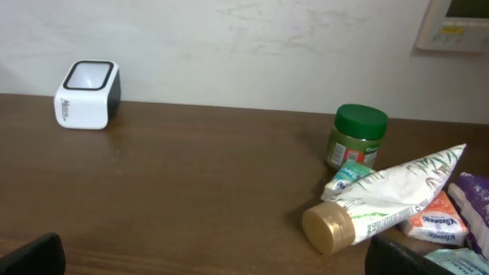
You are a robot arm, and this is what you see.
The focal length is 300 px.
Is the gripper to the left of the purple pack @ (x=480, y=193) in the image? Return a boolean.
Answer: True
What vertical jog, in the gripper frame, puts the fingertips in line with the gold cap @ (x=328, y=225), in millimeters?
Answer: Down by 119 mm
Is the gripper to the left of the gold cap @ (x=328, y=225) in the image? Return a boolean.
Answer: True
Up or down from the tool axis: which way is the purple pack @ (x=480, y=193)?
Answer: Down
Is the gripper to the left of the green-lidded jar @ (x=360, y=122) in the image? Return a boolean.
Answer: True
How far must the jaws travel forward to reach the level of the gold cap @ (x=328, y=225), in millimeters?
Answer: ~154 mm
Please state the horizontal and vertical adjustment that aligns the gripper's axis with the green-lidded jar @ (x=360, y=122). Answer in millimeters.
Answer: Right by 193 mm; down by 70 mm
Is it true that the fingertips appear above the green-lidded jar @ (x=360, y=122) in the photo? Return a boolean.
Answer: False
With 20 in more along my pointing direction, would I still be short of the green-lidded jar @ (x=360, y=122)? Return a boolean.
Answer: False
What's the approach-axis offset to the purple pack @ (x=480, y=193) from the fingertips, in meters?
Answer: ~0.198 m
